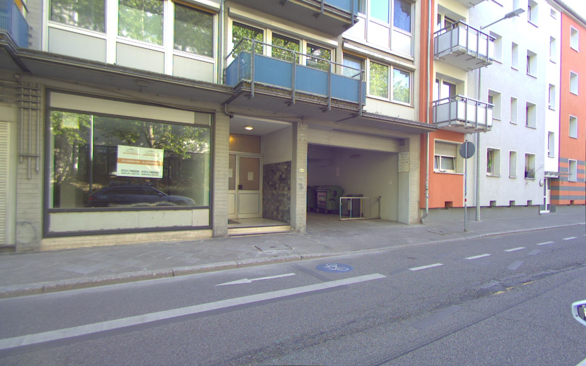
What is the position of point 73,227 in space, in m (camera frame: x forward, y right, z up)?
(6.69, -4.93, -0.91)

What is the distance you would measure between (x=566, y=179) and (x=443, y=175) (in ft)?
42.6

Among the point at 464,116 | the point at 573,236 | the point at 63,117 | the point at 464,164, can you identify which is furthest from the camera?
the point at 464,164

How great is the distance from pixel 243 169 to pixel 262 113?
2.87 metres

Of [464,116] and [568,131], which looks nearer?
[464,116]

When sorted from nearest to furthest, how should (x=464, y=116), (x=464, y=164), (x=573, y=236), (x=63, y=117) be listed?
(x=63, y=117), (x=573, y=236), (x=464, y=116), (x=464, y=164)

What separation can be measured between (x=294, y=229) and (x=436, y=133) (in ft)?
25.1

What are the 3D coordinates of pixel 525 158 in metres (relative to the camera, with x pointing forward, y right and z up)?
(17.36, 13.30, 1.50)

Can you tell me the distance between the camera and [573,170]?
20.2 meters

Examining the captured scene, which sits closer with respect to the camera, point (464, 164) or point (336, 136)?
point (336, 136)

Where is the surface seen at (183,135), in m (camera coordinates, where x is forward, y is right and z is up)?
(9.87, -3.66, 1.57)

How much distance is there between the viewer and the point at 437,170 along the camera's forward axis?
12803mm

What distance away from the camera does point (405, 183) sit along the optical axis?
1218 cm

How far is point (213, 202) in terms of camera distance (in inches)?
321

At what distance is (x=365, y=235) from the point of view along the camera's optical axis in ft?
30.2

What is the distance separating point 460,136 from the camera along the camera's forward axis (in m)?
13.6

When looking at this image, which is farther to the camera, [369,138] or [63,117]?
[369,138]

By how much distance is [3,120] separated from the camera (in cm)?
608

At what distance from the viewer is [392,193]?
510 inches

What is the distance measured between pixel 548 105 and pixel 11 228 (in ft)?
83.3

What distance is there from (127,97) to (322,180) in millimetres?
11764

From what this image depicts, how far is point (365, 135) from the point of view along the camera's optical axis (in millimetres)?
11691

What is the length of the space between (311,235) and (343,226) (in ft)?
6.74
